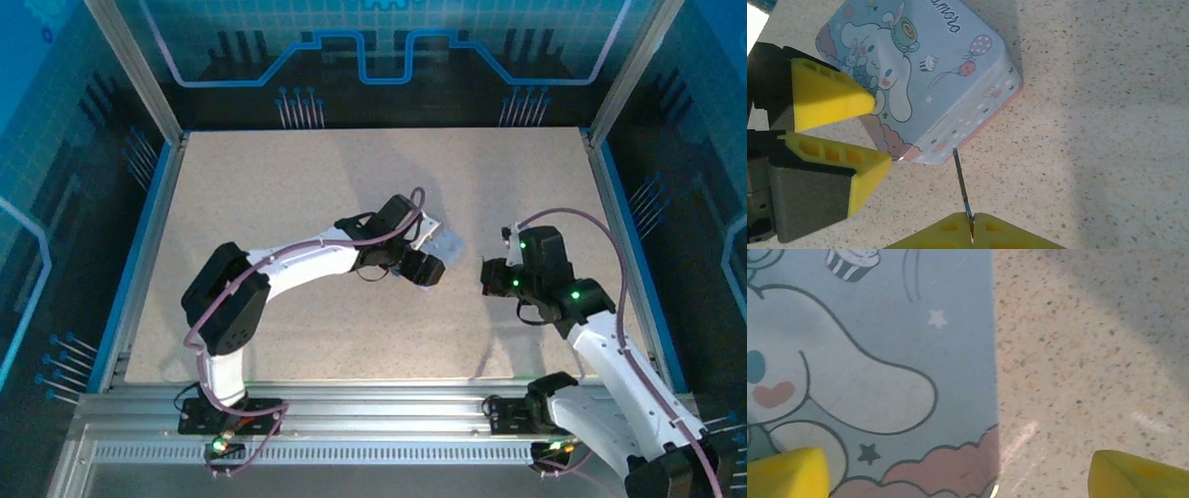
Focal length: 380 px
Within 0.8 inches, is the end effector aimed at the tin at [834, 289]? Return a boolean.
false
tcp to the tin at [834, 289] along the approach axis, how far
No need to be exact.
approximately 1 inch
